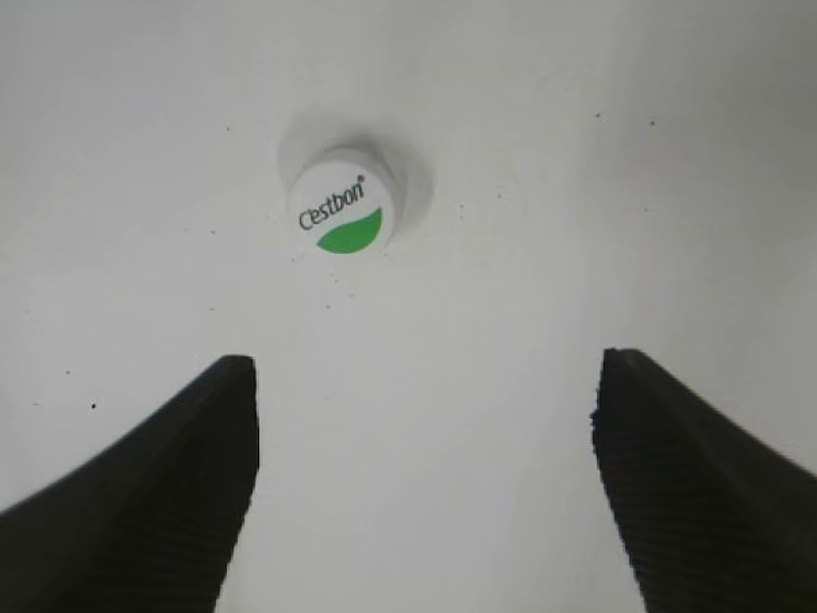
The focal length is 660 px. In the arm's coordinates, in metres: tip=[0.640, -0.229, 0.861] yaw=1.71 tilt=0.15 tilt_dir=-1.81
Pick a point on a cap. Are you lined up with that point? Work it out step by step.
Cap: pixel (346, 207)
Where the gripper would land: (459, 261)
Error right in the picture ≈ -0.029 m
Error up in the picture ≈ 0.018 m
Picture right, in the arm's axes = (cos(yaw), sin(yaw)) = (cos(1.71), sin(1.71)) = (-0.139, 0.990)
Picture up, in the arm's axes = (-sin(yaw), cos(yaw)) = (-0.990, -0.139)
Move = error right × picture right + error up × picture up = -0.029 × (-0.139, 0.990) + 0.018 × (-0.990, -0.139) = (-0.014, -0.031) m
Target = tip + move = (0.640, -0.229) + (-0.014, -0.031) = (0.626, -0.260) m
Length of the move = √((-0.014)² + (-0.031)²) = 0.034 m
Lined up (within 0.02 m)? 0.034 ≥ 0.02, so no
